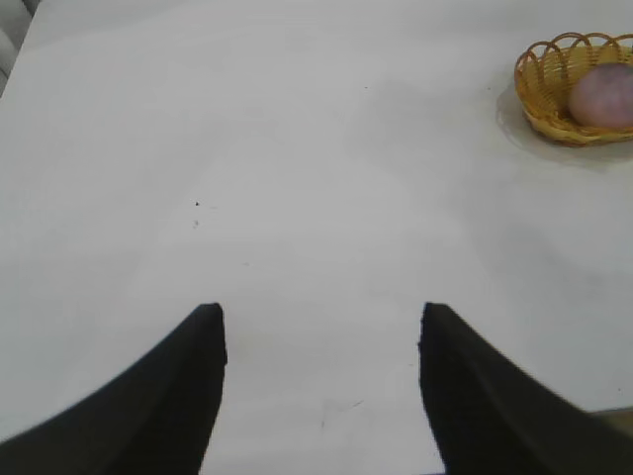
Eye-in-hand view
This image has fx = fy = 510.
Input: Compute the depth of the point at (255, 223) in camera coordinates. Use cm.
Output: It's roughly 41.9 centimetres from the lens.
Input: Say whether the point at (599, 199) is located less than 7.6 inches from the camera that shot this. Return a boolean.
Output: false
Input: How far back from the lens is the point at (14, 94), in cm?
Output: 51.2 centimetres or so.
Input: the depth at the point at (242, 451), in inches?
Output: It's about 12.6 inches away.
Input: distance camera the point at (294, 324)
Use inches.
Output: I'd estimate 14.5 inches.
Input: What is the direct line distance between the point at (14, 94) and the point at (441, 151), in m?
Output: Somewhere around 0.422 metres.
